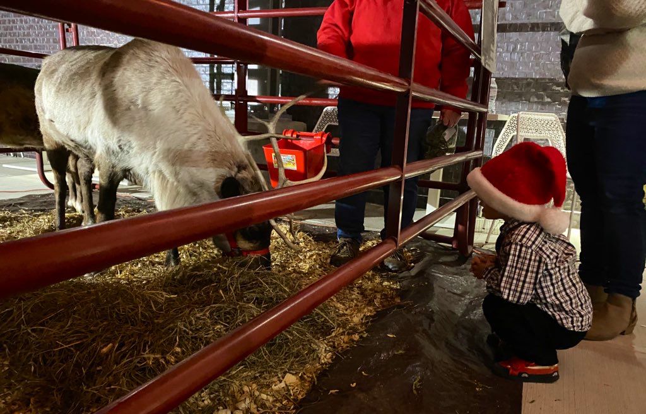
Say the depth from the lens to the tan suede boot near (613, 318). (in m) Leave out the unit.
1.49
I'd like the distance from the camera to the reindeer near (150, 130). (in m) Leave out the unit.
1.62
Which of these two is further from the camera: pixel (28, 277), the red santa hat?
red santa hat
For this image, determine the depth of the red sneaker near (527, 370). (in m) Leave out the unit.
1.28
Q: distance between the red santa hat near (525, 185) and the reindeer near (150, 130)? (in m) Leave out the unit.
1.18
